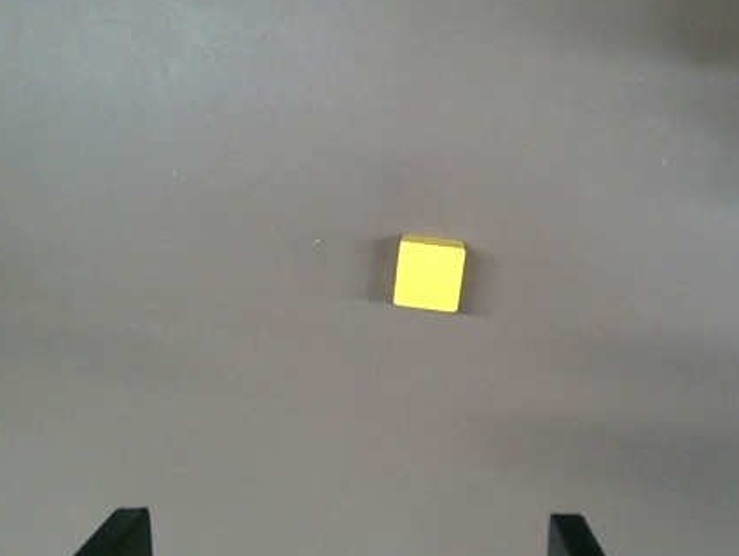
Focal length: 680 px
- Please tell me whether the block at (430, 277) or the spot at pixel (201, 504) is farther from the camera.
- The spot at pixel (201, 504), I'd say.
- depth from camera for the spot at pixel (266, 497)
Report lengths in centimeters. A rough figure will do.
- The depth is 61cm.
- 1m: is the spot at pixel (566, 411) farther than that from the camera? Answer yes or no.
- no
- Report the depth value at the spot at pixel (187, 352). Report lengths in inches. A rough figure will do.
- It's roughly 24in from the lens.
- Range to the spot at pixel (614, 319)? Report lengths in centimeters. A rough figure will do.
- It's roughly 55cm from the lens.
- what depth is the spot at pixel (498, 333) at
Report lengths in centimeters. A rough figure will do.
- I'd say 56cm.
